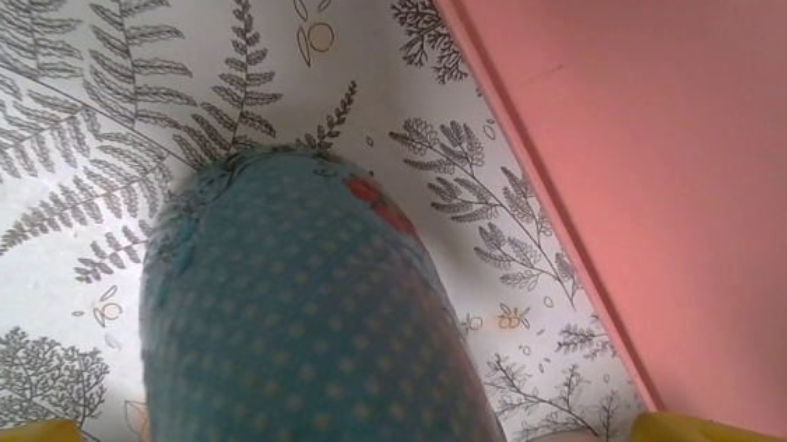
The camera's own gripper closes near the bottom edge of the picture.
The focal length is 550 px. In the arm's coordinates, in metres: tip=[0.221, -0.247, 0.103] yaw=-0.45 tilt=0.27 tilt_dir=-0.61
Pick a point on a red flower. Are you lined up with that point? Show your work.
Red flower: pixel (362, 188)
Going straight down, the gripper lands at: (354, 440)
Gap right in the picture ~ 0.021 m
Gap up in the picture ~ 0.019 m
Picture right, in the arm's axes = (cos(yaw), sin(yaw)) = (cos(-0.45), sin(-0.45)) = (0.900, -0.435)
Picture up, in the arm's axes = (-sin(yaw), cos(yaw)) = (0.435, 0.900)
Move = gap right * picture right + gap up * picture up = 0.021 * (0.900, -0.435) + 0.019 * (0.435, 0.900) = (0.027, 0.008) m
Target = tip + move = (0.221, -0.247) + (0.027, 0.008) = (0.248, -0.239) m
Length of the move = sqrt(0.027**2 + 0.008**2) = 0.028 m
Lined up (within 0.02 m)? 0.028 >= 0.02, so no
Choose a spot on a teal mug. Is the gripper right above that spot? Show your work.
Teal mug: pixel (329, 439)
Going straight down, the gripper lands at: (354, 440)
Gap right in the picture ~ -0.006 m
Gap up in the picture ~ 0.013 m
Picture right, in the arm's axes = (cos(yaw), sin(yaw)) = (cos(-0.45), sin(-0.45)) = (0.900, -0.435)
Picture up, in the arm's axes = (-sin(yaw), cos(yaw)) = (0.435, 0.900)
Move = gap right * picture right + gap up * picture up = -0.006 * (0.900, -0.435) + 0.013 * (0.435, 0.900) = (0.000, 0.014) m
Target = tip + move = (0.221, -0.247) + (0.000, 0.014) = (0.221, -0.233) m
Length of the move = sqrt(0.000**2 + 0.014**2) = 0.014 m
Lined up (within 0.02 m)? 0.014 < 0.02, so yes
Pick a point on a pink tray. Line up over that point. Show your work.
Pink tray: pixel (621, 31)
Going straight down, the gripper lands at: (354, 440)
Gap right in the picture ~ 0.110 m
Gap up in the picture ~ 0.051 m
Picture right, in the arm's axes = (cos(yaw), sin(yaw)) = (cos(-0.45), sin(-0.45)) = (0.900, -0.435)
Picture up, in the arm's axes = (-sin(yaw), cos(yaw)) = (0.435, 0.900)
Move = gap right * picture right + gap up * picture up = 0.110 * (0.900, -0.435) + 0.051 * (0.435, 0.900) = (0.121, -0.002) m
Target = tip + move = (0.221, -0.247) + (0.121, -0.002) = (0.342, -0.249) m
Length of the move = sqrt(0.121**2 + (-0.002)**2) = 0.121 m
Lined up before the move (within 0.02 m)? 0.121 >= 0.02, so no
